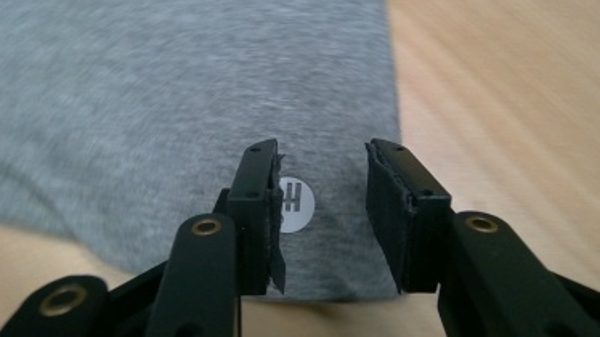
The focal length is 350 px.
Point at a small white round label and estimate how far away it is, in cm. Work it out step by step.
Position in the image: (299, 196)
Edge pixels: (296, 178), (298, 229)
Span in the image = sqrt((298 - 296)^2 + (229 - 178)^2) = 51 px
Physical span: about 1.7 cm
Depth = focal length * physical span / span in the image = 350 * 1.7 / 51 = 11.7 cm
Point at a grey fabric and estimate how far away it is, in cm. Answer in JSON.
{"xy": [145, 60], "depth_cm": 13.5}
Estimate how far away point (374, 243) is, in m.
0.117
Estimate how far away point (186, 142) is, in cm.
12.4
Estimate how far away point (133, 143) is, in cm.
12.3
